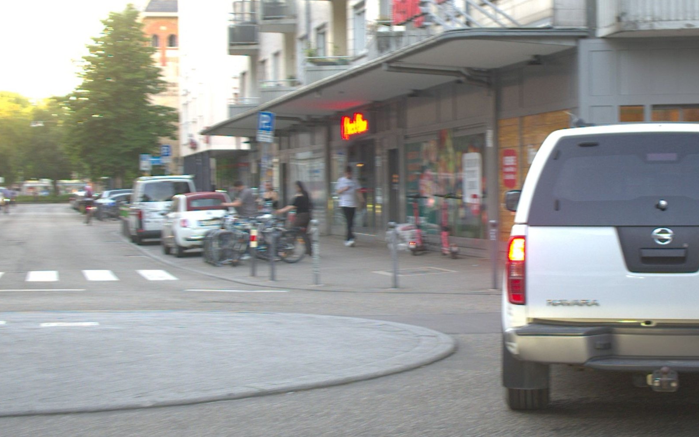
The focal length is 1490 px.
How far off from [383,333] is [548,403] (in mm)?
4719

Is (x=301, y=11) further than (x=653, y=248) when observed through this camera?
Yes

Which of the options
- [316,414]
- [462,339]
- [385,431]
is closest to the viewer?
[385,431]

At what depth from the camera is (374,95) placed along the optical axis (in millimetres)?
34589

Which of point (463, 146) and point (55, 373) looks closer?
point (55, 373)

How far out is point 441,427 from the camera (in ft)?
28.7

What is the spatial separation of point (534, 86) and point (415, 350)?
1352 centimetres

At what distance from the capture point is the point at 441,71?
2632 cm

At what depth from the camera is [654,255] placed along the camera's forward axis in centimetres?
799

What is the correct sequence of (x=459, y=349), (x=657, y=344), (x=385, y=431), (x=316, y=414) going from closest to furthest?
(x=657, y=344) < (x=385, y=431) < (x=316, y=414) < (x=459, y=349)

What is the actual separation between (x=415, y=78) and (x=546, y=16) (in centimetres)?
646

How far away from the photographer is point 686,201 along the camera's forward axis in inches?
315

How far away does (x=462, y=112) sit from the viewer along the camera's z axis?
97.3 feet

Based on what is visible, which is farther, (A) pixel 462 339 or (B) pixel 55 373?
(A) pixel 462 339

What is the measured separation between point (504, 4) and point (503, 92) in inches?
75.0

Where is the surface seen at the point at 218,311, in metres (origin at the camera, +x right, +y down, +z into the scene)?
(-1.44, 1.02, 16.45)

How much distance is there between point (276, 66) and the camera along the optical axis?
171ft

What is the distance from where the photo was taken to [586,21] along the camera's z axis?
22.3 meters

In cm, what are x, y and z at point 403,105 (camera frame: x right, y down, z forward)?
(126, -261, 3467)

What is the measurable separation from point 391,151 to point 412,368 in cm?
2518

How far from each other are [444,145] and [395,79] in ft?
6.21

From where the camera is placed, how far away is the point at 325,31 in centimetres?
4193

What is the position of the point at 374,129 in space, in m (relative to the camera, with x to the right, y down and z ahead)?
(0.63, -2.20, 37.06)
